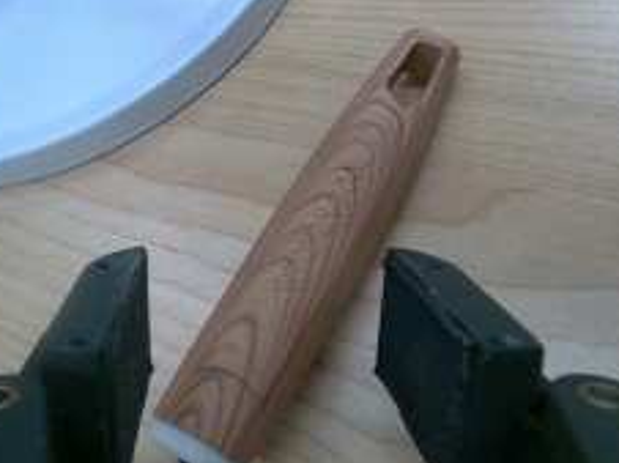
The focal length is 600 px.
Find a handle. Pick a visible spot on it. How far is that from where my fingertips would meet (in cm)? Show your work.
Where the fingertips would meet: at (278, 311), depth ≈ 11.2 cm
Handle: at (247, 363), depth ≈ 11.5 cm
Ahead = object depth − fingertip depth = 11.5 − 11.2 = 0.3 cm
Right of the fingertips ≈ -0.6 cm
Down from the fingertips ≈ 1.0 cm
Total distance = √(ahead² + right² + down²) = √(0.3² + (-0.6)² + 1.0²) = 1.2 cm
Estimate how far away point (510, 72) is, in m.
0.155
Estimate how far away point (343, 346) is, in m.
0.137
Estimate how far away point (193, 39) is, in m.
0.178
